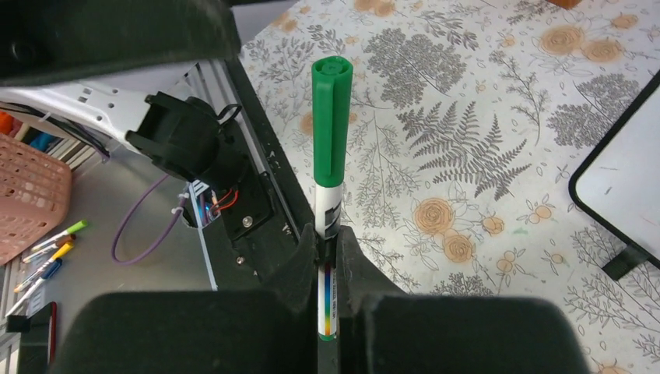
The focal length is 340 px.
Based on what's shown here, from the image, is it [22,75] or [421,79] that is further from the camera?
[421,79]

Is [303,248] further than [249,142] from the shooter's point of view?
No

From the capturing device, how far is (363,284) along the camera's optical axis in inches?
3.24

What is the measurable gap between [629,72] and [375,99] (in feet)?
0.844

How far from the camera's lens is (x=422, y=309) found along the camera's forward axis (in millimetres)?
33

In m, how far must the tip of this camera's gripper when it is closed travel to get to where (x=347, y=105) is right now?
0.065

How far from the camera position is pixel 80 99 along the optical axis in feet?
1.170

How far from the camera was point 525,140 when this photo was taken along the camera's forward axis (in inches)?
13.25

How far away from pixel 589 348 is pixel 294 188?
0.332 metres

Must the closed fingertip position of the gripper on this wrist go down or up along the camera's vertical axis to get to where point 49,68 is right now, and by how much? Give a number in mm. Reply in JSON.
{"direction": "up", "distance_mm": 58}

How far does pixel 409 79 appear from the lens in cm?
42.5

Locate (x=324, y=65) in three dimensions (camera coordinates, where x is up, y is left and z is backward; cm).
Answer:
(3.7, 0.2, -9.9)

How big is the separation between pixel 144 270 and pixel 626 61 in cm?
63.8

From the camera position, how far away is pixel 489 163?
13.52 inches

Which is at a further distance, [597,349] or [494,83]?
[494,83]

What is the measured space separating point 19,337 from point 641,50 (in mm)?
929

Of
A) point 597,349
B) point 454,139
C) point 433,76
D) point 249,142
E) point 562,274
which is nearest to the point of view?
point 597,349

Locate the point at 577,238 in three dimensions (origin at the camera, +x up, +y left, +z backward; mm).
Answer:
(-41, -211, -287)

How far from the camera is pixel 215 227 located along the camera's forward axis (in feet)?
1.519

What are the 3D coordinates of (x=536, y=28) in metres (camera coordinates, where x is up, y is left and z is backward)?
(0.184, -0.231, -0.378)

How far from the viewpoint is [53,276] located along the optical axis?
584mm

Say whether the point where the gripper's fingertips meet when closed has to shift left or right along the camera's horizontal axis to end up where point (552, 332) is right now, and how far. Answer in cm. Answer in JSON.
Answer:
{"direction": "right", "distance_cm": 2.1}

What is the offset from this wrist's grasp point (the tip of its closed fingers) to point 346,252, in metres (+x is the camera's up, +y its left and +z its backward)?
(-0.001, -0.005, 0.042)

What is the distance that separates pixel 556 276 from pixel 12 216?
0.790 metres

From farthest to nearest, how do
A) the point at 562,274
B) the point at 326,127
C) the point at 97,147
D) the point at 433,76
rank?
the point at 97,147
the point at 433,76
the point at 562,274
the point at 326,127

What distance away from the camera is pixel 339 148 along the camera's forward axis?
4.31 inches

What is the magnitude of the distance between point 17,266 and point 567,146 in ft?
3.010
